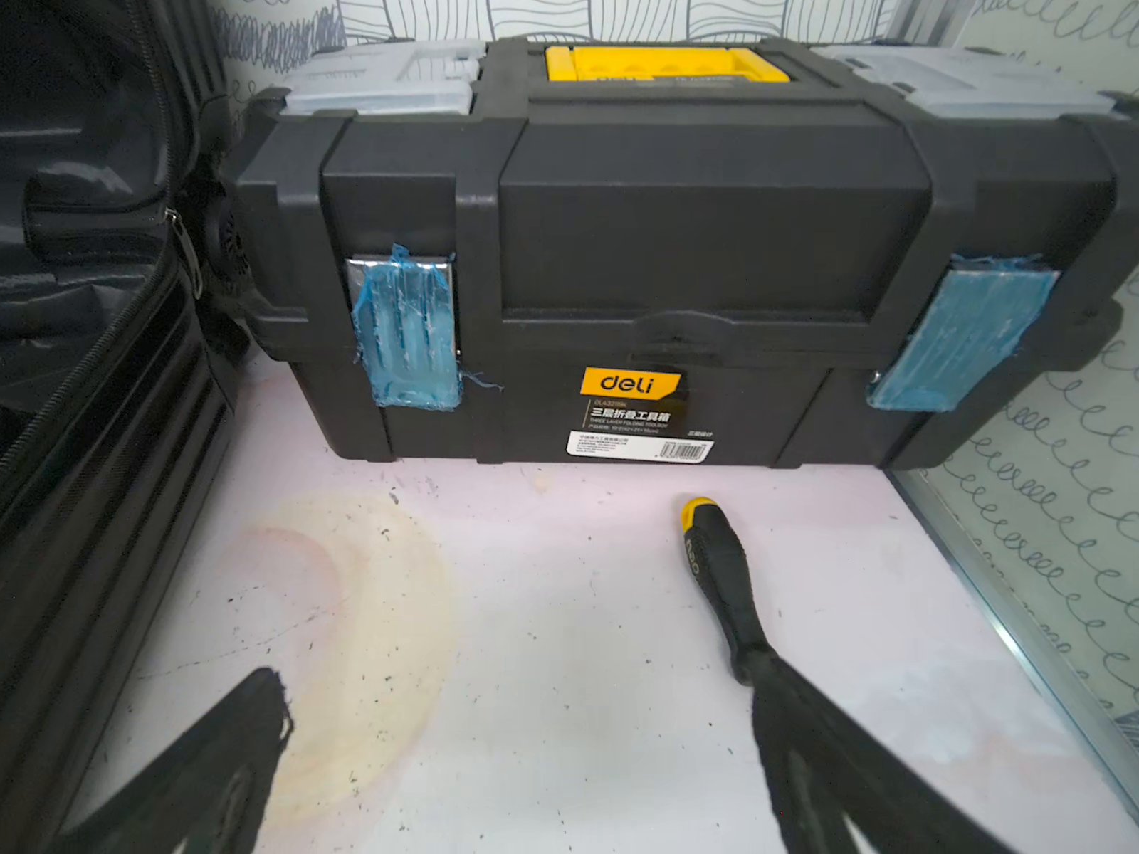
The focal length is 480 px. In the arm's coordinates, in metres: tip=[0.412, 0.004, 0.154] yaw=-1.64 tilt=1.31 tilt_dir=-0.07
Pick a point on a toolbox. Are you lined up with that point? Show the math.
Toolbox: pixel (823, 241)
Spot straight below the gripper: (508, 843)
Error right in the picture ≈ 0.122 m
Error up in the picture ≈ 0.148 m
Picture right, in the arm's axes = (cos(yaw), sin(yaw)) = (cos(-1.64), sin(-1.64)) = (-0.069, -0.998)
Picture up, in the arm's axes = (-sin(yaw), cos(yaw)) = (0.998, -0.069)
Move = error right × picture right + error up × picture up = 0.122 × (-0.069, -0.998) + 0.148 × (0.998, -0.069) = (0.139, -0.132) m
Goal = tip + move = (0.412, 0.004) + (0.139, -0.132) = (0.551, -0.128) m
Length of the move = √(0.139² + (-0.132)²) = 0.192 m
Lined up (within 0.02 m)? 0.192 ≥ 0.02, so no
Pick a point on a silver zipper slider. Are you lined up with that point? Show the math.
Silver zipper slider: pixel (173, 218)
Spot straight below the gripper: (508, 843)
Error right in the picture ≈ -0.178 m
Error up in the picture ≈ 0.214 m
Picture right, in the arm's axes = (cos(yaw), sin(yaw)) = (cos(-1.64), sin(-1.64)) = (-0.069, -0.998)
Picture up, in the arm's axes = (-sin(yaw), cos(yaw)) = (0.998, -0.069)
Move = error right × picture right + error up × picture up = -0.178 × (-0.069, -0.998) + 0.214 × (0.998, -0.069) = (0.226, 0.163) m
Goal = tip + move = (0.412, 0.004) + (0.226, 0.163) = (0.638, 0.167) m
Length of the move = √(0.226² + 0.163²) = 0.279 m
Lined up (within 0.02 m)? 0.279 ≥ 0.02, so no
